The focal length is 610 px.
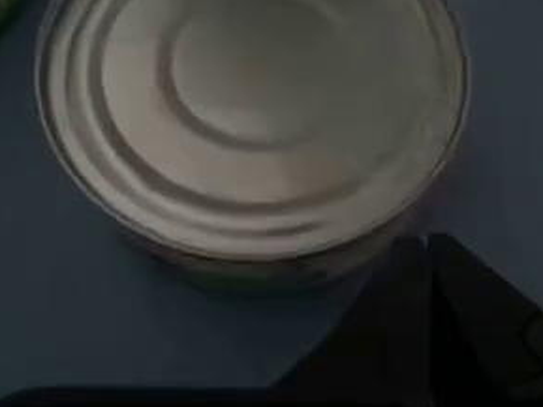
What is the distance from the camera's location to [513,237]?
145 mm

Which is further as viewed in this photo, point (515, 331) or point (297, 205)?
point (297, 205)

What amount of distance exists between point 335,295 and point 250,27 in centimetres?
6.3

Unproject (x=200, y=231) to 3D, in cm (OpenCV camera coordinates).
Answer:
(-1.2, 0.5, 10.9)

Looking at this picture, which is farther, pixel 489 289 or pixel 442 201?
pixel 442 201

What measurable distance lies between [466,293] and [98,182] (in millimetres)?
66

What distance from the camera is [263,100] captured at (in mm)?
114

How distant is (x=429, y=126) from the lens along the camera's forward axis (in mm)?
111

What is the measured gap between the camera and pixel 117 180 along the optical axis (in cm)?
11.1

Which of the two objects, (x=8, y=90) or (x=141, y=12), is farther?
(x=8, y=90)

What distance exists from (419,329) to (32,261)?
105mm

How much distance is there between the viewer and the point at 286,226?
0.356 ft

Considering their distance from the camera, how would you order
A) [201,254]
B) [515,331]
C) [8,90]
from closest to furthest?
[515,331] → [201,254] → [8,90]

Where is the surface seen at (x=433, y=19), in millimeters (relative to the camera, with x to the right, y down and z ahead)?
(32, -36, 115)

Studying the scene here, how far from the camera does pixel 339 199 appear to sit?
10.9cm

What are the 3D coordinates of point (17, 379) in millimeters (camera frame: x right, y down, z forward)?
(-52, 36, 138)

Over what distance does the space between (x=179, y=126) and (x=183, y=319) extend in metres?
0.05

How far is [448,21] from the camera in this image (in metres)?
0.12

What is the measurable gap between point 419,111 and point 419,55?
0.038 feet

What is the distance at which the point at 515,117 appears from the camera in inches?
6.14

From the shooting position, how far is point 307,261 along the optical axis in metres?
0.11

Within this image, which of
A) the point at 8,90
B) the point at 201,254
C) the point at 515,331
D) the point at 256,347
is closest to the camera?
the point at 515,331
